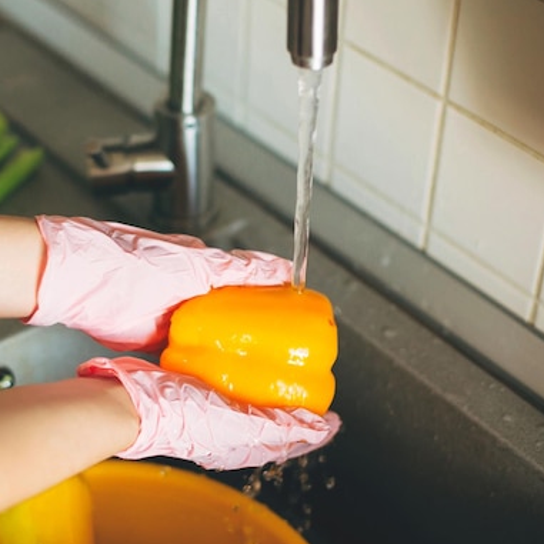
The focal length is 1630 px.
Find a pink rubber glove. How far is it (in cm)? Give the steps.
Pixel: (209, 420)
Opposite edges: (77, 374), (326, 443)
Size in pixels = sqrt((326 - 77)^2 + (443 - 374)^2) = 258 px
True size: about 16.5 cm
Depth = focal length * true size / size in pixels = 1630 * 16.5 / 258 = 104.2 cm
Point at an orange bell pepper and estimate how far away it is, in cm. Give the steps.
Pixel: (257, 346)
Opposite edges: (170, 330), (336, 357)
Size in pixels = sqrt((336 - 170)^2 + (357 - 330)^2) = 168 px
True size: about 11.0 cm
Depth = focal length * true size / size in pixels = 1630 * 11.0 / 168 = 106.7 cm
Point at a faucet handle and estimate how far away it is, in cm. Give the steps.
Pixel: (129, 163)
Opposite edges: (89, 160), (174, 167)
Size in pixels = sqrt((174 - 89)^2 + (167 - 160)^2) = 85 px
True size: about 6.5 cm
Depth = focal length * true size / size in pixels = 1630 * 6.5 / 85 = 124.6 cm
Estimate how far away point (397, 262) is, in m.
1.20
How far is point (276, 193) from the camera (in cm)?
127.3
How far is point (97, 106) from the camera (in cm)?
140.1
